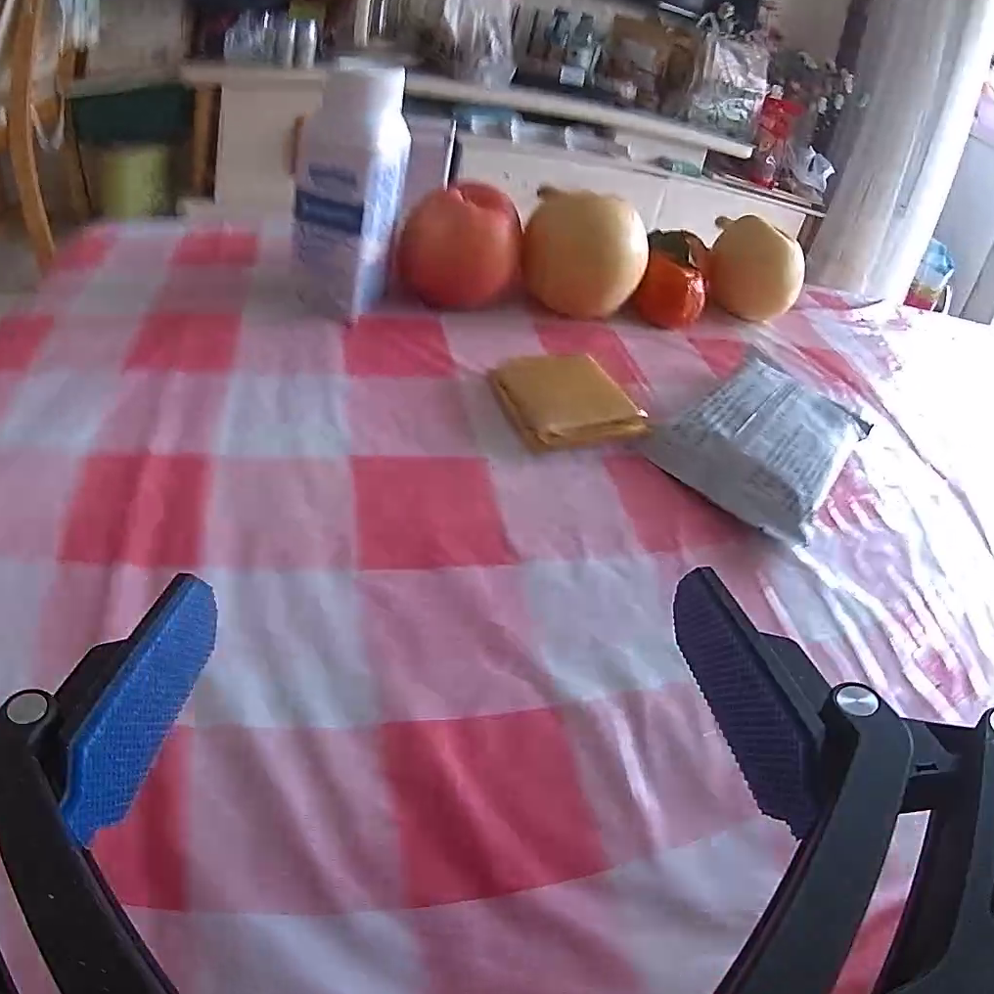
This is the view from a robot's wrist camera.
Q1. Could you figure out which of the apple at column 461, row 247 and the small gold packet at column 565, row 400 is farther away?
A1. apple

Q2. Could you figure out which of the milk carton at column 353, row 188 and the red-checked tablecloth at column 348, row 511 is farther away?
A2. milk carton

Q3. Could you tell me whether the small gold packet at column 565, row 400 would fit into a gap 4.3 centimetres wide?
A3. no

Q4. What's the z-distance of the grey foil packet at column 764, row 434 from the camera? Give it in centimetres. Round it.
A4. 26

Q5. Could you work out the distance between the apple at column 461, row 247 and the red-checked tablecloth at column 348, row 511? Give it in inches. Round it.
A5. 6

